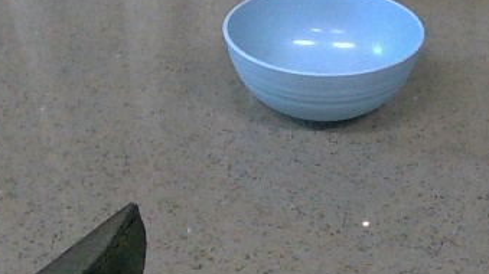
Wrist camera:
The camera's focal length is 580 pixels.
Q: How much does the wrist need to advance for the fingertips to be even with the blue bowl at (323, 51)?
A: about 33.2 centimeters
Q: teleop check: sideways distance from claw to the blue bowl?
A: left 1.0 centimeters
